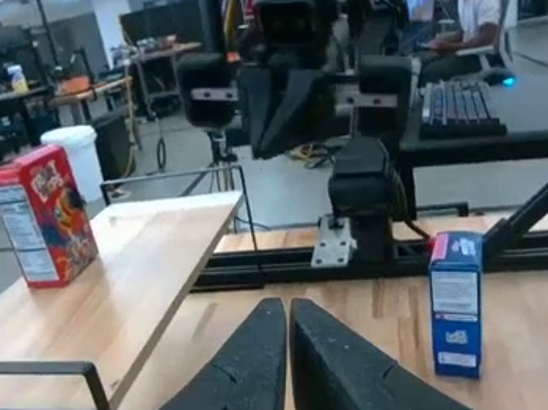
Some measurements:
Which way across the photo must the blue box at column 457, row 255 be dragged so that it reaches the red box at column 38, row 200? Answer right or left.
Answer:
left
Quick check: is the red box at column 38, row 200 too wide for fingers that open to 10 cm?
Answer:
Nope.
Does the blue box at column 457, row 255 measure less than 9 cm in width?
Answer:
Yep.
